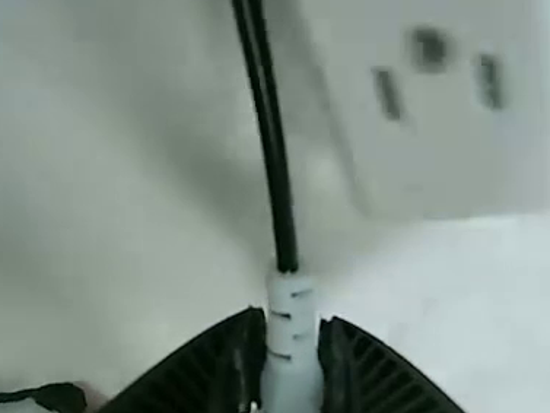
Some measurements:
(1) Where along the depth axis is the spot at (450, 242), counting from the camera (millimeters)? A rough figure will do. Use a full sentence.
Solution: The spot at (450, 242) appears at a camera distance of 115 millimeters.
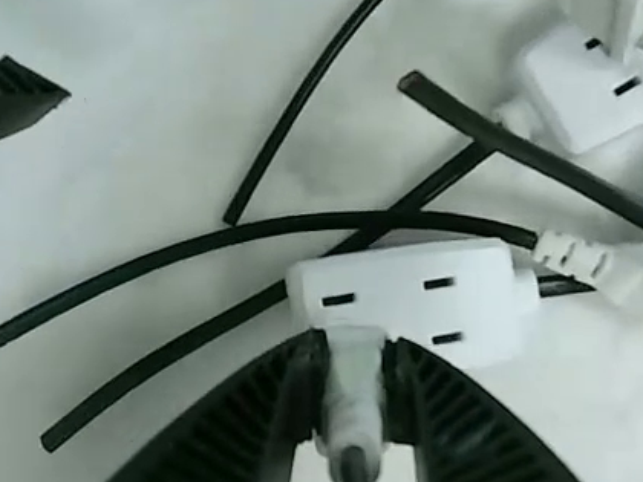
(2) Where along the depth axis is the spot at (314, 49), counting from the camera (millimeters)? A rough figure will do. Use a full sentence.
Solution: The spot at (314, 49) appears at a camera distance of 175 millimeters.
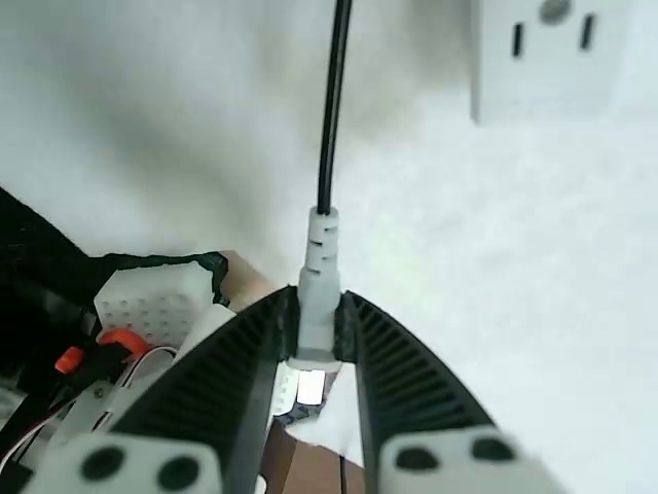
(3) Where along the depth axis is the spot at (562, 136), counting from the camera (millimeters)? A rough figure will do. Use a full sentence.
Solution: The spot at (562, 136) appears at a camera distance of 119 millimeters.
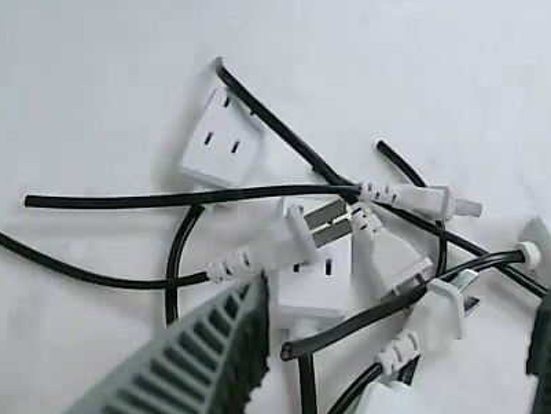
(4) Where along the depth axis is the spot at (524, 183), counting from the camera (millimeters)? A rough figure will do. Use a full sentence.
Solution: The spot at (524, 183) appears at a camera distance of 256 millimeters.
